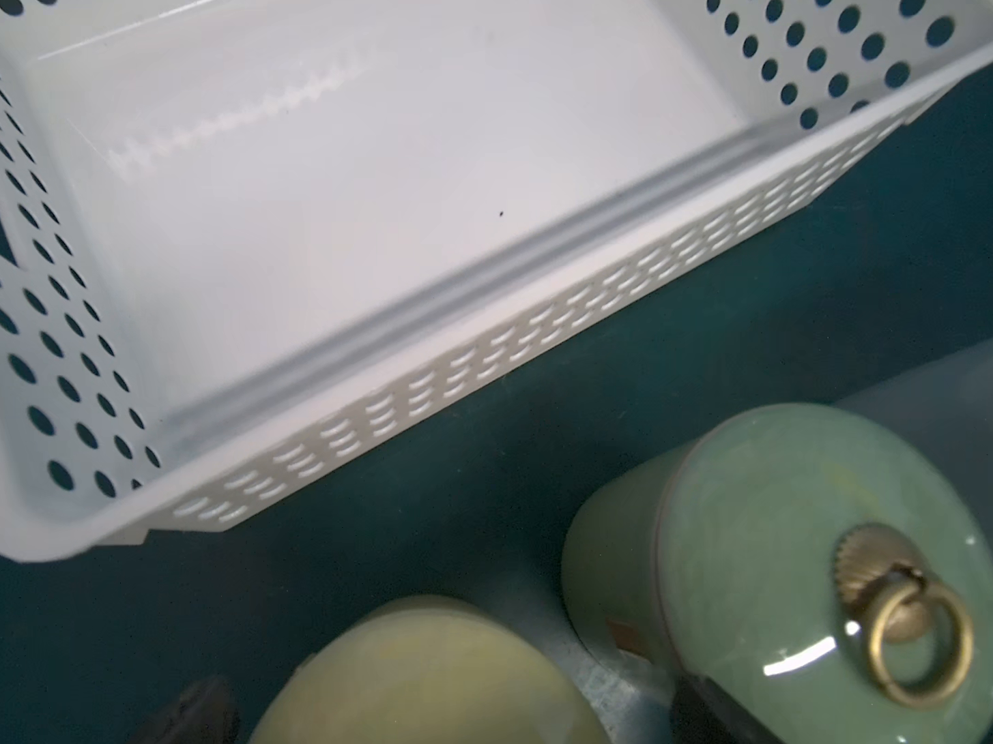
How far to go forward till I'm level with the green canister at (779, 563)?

1.1 cm.

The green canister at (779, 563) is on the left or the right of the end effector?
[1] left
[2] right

2

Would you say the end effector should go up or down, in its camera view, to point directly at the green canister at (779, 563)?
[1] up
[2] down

1

